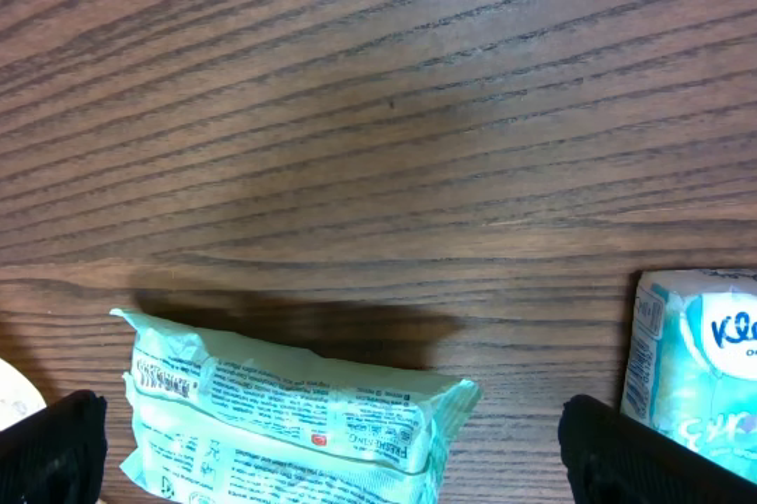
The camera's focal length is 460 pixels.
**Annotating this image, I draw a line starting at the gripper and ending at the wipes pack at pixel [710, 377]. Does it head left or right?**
right

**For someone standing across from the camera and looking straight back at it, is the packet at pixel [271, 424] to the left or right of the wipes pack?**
right

